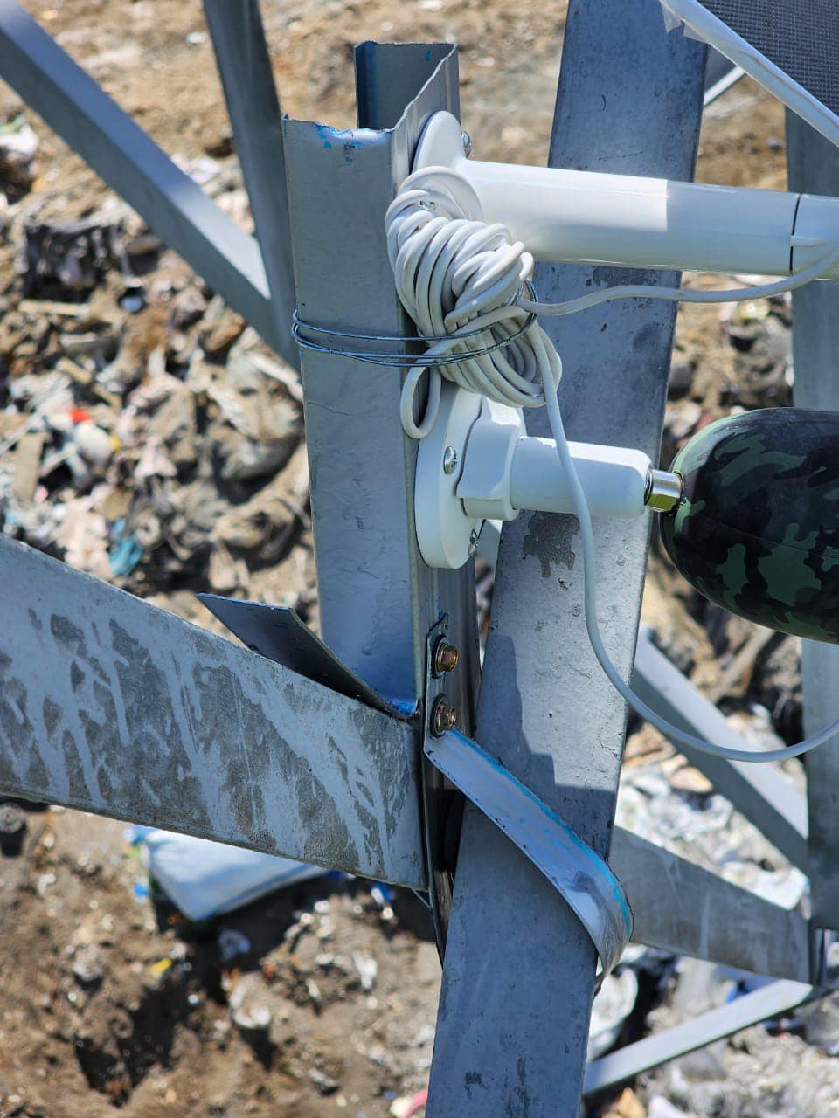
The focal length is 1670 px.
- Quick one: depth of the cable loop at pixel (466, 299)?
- 615 mm
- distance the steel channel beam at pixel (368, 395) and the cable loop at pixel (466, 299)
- 59 mm
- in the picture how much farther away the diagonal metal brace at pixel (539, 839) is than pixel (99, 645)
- 157 mm
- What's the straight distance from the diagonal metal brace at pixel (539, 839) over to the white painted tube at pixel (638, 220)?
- 252 mm
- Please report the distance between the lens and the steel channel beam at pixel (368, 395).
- 649 mm
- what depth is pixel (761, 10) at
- 630 mm
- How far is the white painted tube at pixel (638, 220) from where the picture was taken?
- 641 mm
